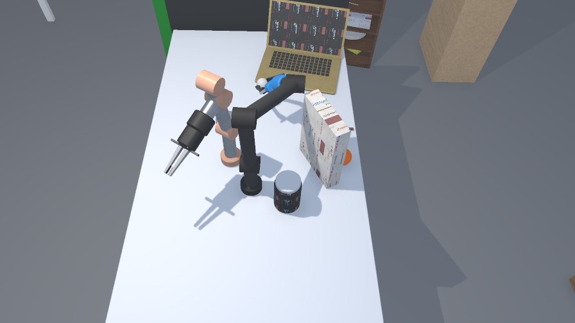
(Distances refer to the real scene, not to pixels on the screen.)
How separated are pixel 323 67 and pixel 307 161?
0.511m

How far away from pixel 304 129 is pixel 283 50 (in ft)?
1.942

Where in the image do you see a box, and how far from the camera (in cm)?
(323, 138), 135.3 cm

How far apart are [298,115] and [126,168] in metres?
1.350

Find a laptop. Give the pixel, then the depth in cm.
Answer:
(305, 43), 188.9 cm

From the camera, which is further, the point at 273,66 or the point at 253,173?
the point at 273,66

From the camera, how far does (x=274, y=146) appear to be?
1601 mm

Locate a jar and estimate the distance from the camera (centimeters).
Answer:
[287,191], 132.3 centimeters

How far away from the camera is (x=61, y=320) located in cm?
202.9

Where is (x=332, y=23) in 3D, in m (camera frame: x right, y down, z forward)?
(0.195, -0.596, 1.829)

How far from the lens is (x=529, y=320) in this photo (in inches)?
82.75

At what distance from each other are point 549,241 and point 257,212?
1.838 metres

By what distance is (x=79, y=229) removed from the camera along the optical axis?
91.09 inches

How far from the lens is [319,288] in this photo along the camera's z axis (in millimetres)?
1282

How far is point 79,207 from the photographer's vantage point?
2.393 m

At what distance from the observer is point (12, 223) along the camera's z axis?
2.321 metres

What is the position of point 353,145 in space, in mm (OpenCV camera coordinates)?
(253, -62, 1617)

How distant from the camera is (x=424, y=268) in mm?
2246

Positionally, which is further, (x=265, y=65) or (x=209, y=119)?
(x=265, y=65)

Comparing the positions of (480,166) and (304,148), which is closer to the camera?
(304,148)
